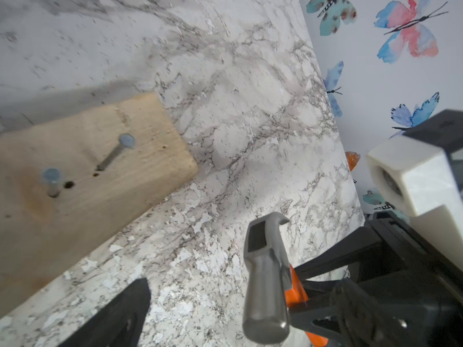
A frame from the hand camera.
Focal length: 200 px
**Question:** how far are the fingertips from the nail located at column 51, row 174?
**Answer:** 130 millimetres

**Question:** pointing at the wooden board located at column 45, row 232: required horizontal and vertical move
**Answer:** Left: 115 millimetres, up: 8 millimetres

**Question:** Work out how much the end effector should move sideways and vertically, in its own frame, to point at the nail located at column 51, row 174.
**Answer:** Left: 117 millimetres, up: 35 millimetres

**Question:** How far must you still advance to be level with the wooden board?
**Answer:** 28 millimetres

